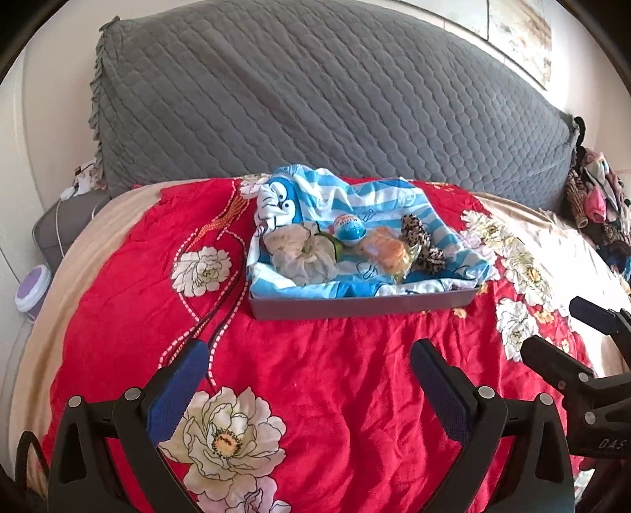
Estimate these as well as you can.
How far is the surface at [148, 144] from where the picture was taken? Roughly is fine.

roughly 488 millimetres

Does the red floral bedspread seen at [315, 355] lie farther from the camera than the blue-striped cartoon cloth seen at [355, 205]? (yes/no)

no

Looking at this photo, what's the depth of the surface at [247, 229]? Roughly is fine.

roughly 384 millimetres

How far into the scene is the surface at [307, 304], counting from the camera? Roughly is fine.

roughly 264 millimetres

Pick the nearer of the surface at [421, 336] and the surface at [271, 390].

the surface at [271, 390]

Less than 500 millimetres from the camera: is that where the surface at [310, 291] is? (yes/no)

yes

